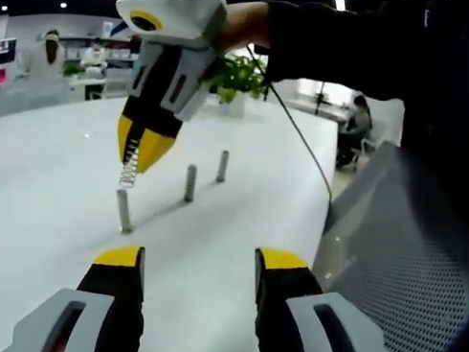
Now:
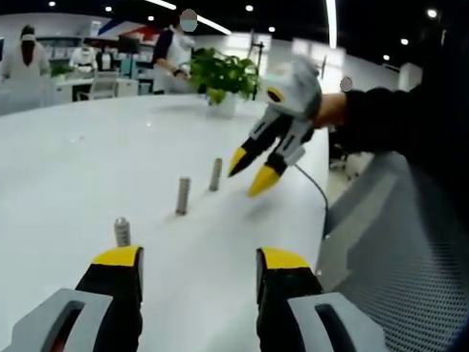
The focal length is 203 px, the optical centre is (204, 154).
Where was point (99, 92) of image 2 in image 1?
[111, 92]
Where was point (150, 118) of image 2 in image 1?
hidden
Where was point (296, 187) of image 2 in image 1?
[301, 177]
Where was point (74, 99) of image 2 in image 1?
[86, 98]
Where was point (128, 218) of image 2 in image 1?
[134, 204]
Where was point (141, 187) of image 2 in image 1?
[150, 177]
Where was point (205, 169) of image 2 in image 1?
[212, 161]
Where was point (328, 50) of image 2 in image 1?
hidden
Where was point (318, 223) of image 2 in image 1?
[320, 218]
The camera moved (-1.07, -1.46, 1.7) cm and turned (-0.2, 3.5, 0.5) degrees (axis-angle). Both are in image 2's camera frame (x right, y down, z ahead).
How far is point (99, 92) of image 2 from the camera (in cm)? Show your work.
Same point in image 1: (111, 92)
Lens distortion: too large to triangulate
Depth ≈ 261.8 cm
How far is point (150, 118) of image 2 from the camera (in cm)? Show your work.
Same point in image 1: hidden, so can't triangulate
Depth ≈ 79.4 cm
